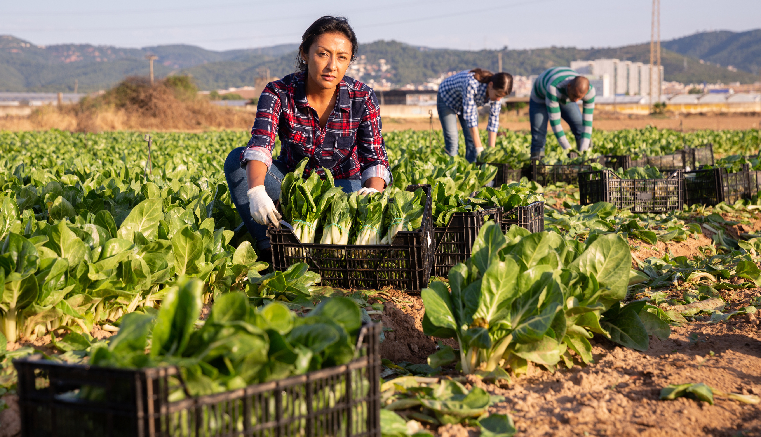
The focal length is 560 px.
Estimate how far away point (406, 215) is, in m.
3.266
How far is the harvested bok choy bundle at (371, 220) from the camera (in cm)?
329.1
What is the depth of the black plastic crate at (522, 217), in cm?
381.8
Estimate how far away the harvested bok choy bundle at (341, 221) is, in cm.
329.3
